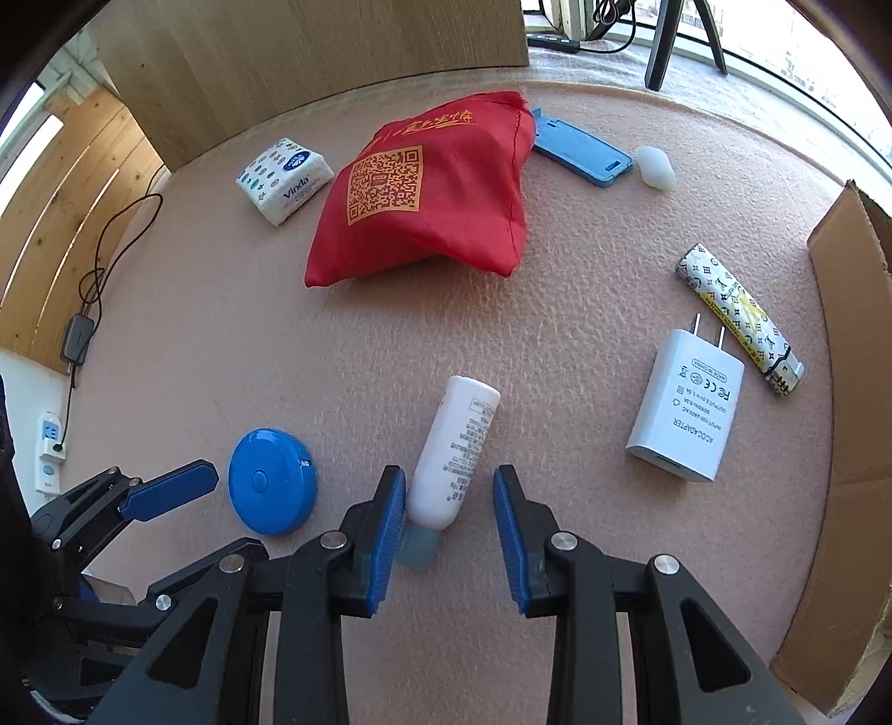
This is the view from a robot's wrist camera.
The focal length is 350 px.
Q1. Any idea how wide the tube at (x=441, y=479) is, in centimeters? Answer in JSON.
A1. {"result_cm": 1.9}

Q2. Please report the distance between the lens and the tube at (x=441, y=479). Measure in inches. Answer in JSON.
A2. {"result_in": 4.4}

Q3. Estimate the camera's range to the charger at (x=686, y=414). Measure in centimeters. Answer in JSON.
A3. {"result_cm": 9.6}

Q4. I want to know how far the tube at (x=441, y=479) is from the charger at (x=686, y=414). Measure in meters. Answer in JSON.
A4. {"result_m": 0.087}

